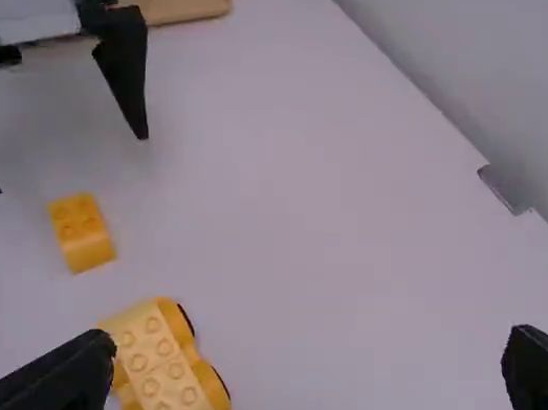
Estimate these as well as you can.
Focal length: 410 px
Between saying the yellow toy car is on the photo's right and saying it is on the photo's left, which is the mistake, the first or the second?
the first
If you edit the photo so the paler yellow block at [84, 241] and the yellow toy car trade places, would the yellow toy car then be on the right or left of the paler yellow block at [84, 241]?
left
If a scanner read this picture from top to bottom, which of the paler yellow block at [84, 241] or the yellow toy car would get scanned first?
the paler yellow block
